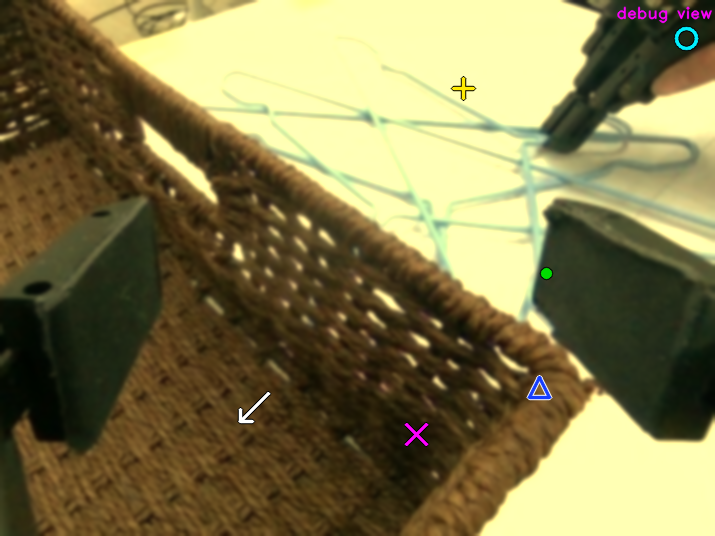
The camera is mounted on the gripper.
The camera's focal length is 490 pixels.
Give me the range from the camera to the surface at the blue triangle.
11.0 cm
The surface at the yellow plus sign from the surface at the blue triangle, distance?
37.6 cm
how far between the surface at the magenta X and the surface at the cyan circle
27.3 cm
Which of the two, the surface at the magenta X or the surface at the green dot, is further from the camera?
the surface at the magenta X
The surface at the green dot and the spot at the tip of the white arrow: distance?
16.0 cm
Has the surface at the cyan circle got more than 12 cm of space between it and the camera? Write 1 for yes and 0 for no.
1
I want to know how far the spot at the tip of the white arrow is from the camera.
21.5 cm
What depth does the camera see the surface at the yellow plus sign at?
43.4 cm
